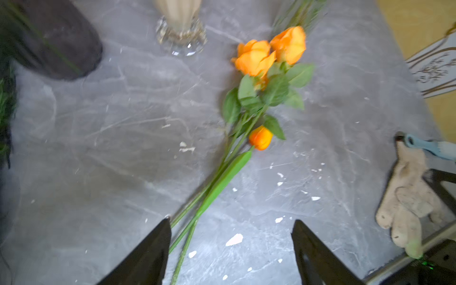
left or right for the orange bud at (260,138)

right

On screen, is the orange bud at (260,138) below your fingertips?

no

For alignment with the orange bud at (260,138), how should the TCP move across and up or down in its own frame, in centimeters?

5.1 right and 2.8 down

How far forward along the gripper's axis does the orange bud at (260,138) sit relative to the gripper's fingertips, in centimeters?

16.7

